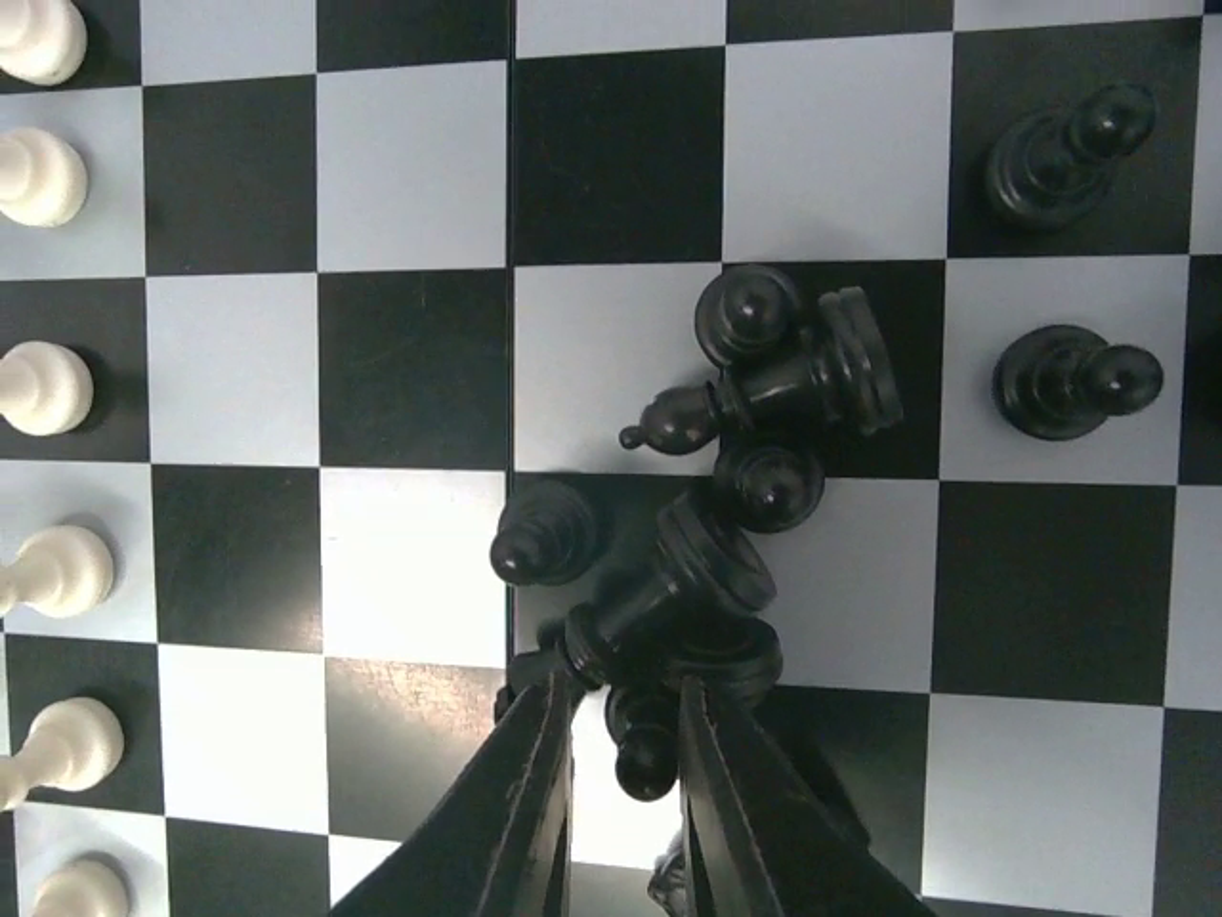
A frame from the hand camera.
Is the breadth of the pawn near (1058, 381) smaller than 3.5cm?
Yes
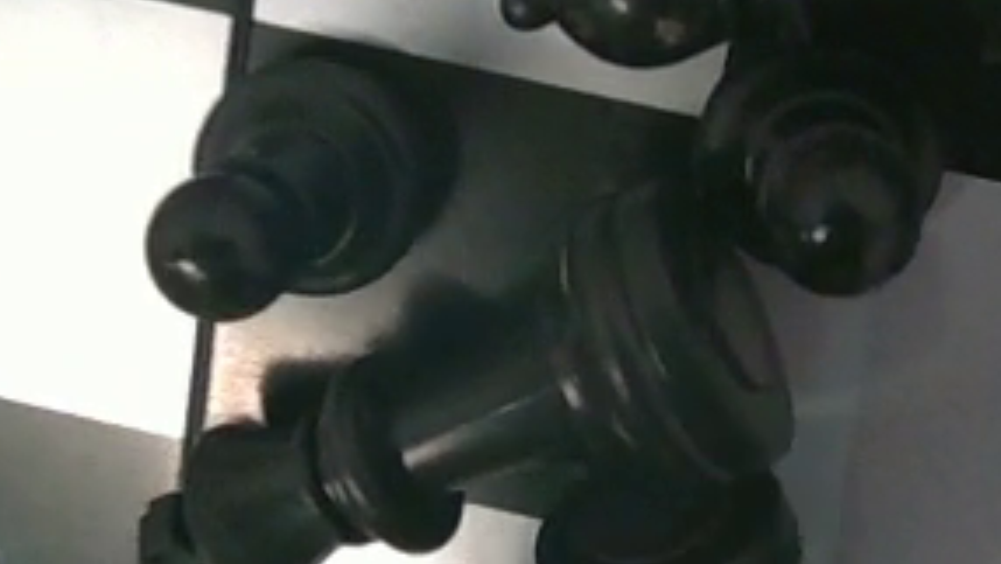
Is the breadth of the black pawn near (313, 187) smaller than 3cm?
Yes
